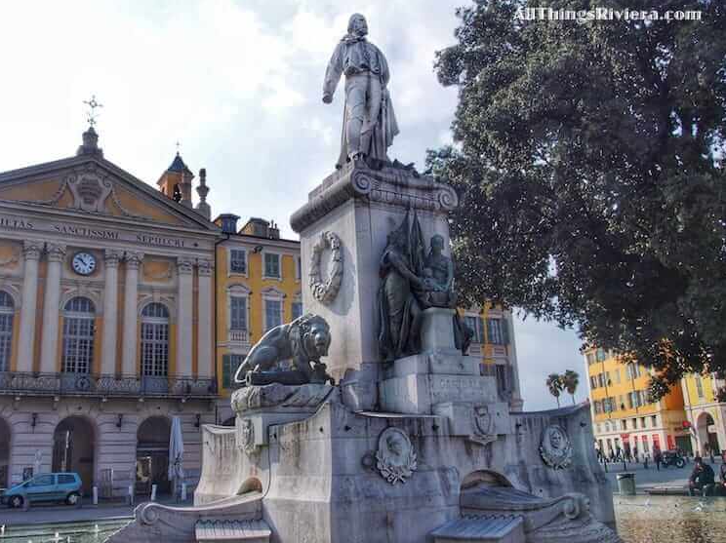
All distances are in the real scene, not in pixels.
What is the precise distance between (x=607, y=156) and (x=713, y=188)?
266 cm

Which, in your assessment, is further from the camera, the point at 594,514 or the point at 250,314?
the point at 250,314

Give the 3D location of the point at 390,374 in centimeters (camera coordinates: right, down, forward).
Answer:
(32, 119, 818)

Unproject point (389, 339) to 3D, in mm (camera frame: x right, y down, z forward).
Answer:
(313, 796, 8306)

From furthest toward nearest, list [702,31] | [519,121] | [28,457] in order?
[28,457] > [519,121] > [702,31]

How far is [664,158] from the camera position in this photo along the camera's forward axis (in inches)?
549

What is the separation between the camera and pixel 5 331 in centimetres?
3626

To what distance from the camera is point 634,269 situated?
15328 mm

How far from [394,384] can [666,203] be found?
7.78 m

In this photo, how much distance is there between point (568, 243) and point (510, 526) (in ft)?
33.4

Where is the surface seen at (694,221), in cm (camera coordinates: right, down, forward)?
(594, -89, 1279)

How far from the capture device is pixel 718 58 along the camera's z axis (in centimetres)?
1275

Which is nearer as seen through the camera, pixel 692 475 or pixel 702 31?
pixel 702 31

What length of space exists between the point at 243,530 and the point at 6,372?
32.6m

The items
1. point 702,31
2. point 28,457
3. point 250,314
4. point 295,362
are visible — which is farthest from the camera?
point 250,314

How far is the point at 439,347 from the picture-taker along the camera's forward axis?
7.97 metres

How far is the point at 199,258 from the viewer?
42.4m

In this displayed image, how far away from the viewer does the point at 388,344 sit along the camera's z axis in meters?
8.31

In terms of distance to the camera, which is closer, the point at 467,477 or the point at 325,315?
the point at 467,477

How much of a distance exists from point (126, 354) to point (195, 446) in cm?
625

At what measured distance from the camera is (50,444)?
116 ft

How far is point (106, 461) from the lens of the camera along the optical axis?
3624 centimetres

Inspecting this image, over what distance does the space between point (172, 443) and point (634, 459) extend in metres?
48.8
